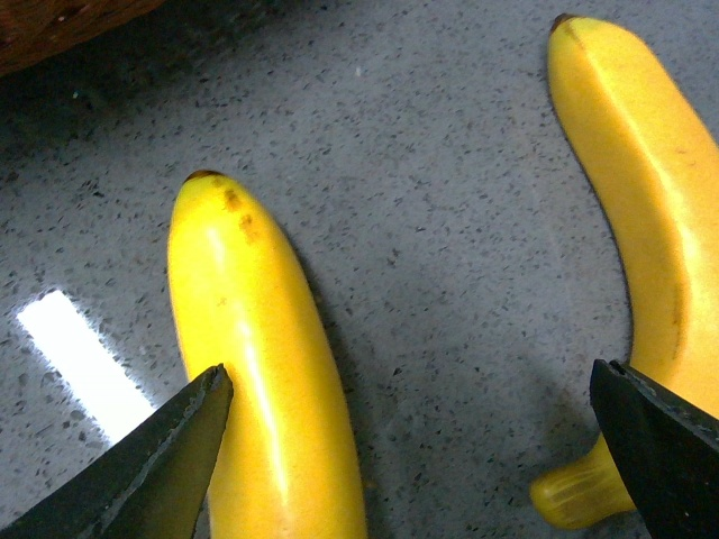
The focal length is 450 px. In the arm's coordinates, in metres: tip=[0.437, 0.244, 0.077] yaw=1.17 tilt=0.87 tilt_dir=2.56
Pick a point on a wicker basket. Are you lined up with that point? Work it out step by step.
Wicker basket: at (38, 28)
Spot straight below the gripper: (352, 390)
Error right in the picture ≈ -0.094 m
Error up in the picture ≈ 0.087 m
Picture right, in the arm's axes = (cos(yaw), sin(yaw)) = (cos(1.17), sin(1.17)) = (0.390, 0.921)
Picture up, in the arm's axes = (-sin(yaw), cos(yaw)) = (-0.921, 0.390)
Move = error right × picture right + error up × picture up = -0.094 × (0.390, 0.921) + 0.087 × (-0.921, 0.390) = (-0.117, -0.053) m
Goal = tip + move = (0.437, 0.244) + (-0.117, -0.053) = (0.320, 0.191) m
Distance to move = √((-0.117)² + (-0.053)²) = 0.128 m
Lined up (within 0.02 m)? 0.128 ≥ 0.02, so no
